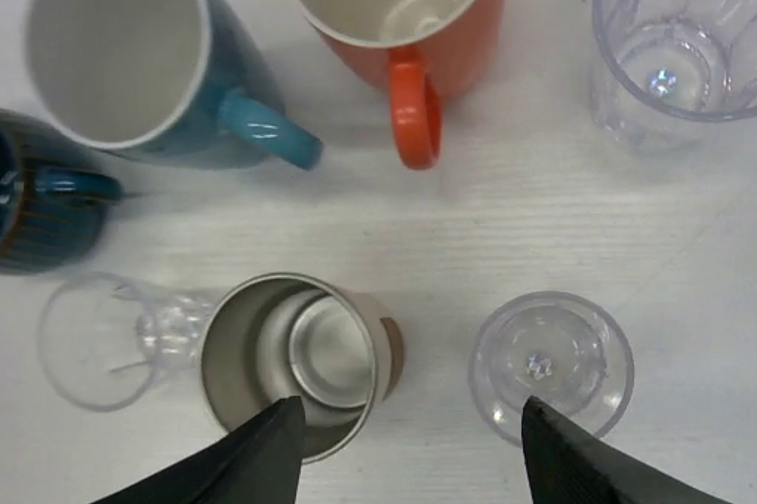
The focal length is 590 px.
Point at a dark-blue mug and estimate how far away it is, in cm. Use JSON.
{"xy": [19, 199], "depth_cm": 27.4}
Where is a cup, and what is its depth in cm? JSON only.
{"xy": [144, 67], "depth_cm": 25.4}
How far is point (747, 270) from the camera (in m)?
0.28
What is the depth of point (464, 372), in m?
0.30
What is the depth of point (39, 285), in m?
0.34
